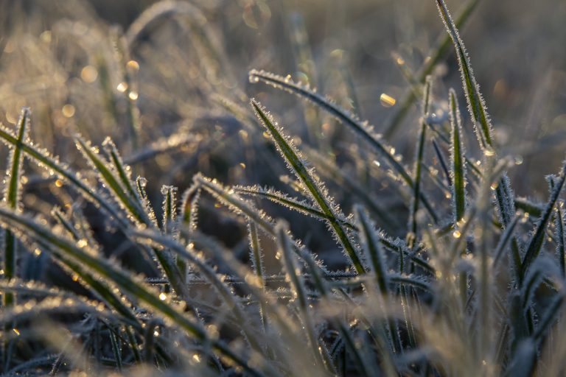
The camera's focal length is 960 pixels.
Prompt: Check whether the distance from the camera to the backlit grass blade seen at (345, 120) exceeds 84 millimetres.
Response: yes

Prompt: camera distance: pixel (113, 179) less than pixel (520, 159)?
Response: yes

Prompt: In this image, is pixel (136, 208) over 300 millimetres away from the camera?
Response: no

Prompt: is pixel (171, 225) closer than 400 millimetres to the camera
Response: yes

